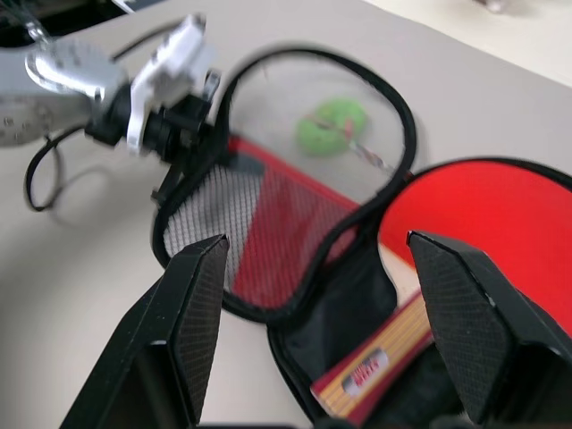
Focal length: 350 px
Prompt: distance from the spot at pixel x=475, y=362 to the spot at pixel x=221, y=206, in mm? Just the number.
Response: 247

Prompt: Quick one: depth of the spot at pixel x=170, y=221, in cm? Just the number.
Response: 29.2

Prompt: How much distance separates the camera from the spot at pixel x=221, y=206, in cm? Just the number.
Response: 29.8

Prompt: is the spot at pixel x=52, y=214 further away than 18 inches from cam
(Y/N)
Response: N

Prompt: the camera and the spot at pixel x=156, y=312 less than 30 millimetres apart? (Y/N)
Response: N

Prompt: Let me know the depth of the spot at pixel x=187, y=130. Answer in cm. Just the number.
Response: 27.3

